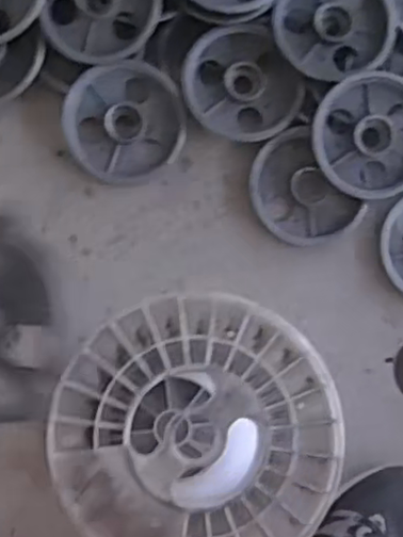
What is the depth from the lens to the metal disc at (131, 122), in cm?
72.7
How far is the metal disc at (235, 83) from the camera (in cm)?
72.0
